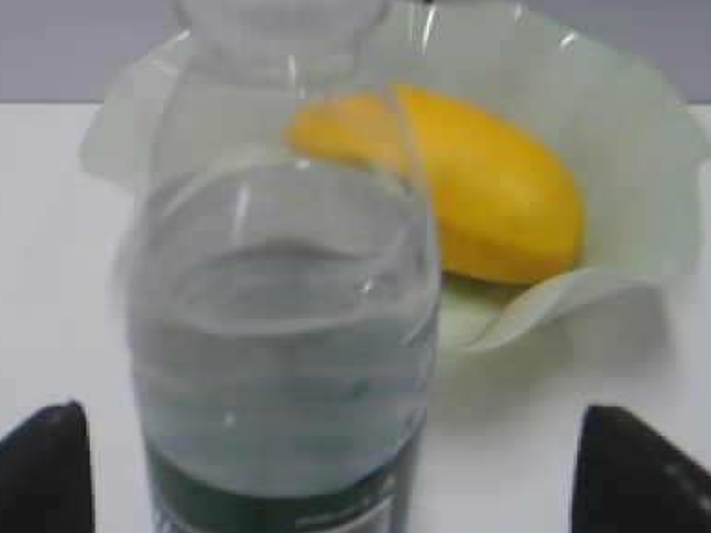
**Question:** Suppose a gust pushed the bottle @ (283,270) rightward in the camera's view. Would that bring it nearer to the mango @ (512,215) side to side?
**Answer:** yes

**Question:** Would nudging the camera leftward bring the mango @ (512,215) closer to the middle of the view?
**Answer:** no

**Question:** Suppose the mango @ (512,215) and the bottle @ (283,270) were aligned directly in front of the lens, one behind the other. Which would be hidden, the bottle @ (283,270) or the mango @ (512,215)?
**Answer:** the mango

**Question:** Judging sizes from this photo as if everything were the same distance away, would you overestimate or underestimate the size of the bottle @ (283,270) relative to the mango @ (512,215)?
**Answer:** overestimate

